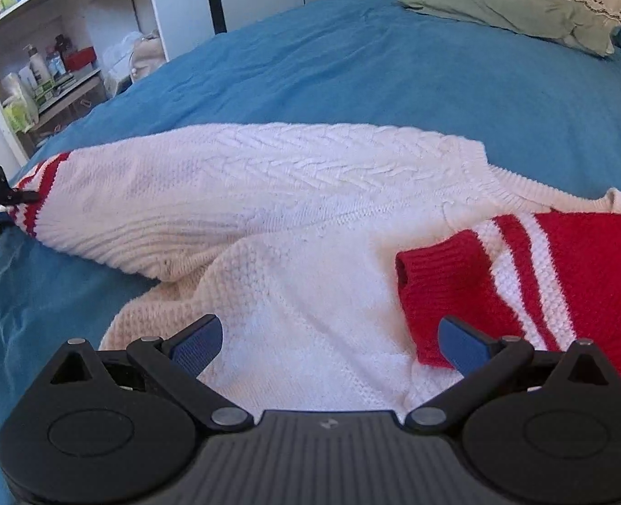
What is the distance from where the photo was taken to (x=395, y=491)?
0.133ft

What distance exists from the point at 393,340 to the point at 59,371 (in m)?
0.187

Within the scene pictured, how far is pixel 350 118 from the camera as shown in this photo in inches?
15.14

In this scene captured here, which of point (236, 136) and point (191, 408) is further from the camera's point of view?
point (236, 136)

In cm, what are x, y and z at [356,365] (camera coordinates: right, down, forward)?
(2.8, 7.0, 20.0)

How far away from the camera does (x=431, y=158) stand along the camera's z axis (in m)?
0.294

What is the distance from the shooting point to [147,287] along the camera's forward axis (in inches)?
9.96

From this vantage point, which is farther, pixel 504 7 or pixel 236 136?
pixel 504 7

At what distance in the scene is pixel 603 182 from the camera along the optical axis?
0.285m

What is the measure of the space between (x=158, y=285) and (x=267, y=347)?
10.6cm

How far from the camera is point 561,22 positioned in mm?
587

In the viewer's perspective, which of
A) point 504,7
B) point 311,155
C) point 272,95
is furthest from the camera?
point 504,7

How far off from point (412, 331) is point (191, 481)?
0.183 metres

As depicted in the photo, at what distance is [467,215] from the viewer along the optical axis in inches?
9.96

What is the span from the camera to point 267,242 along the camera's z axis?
0.246 meters

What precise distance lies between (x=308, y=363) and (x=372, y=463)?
0.159 meters

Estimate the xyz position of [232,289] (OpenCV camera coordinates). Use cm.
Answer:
(-5.2, 2.4, 22.2)
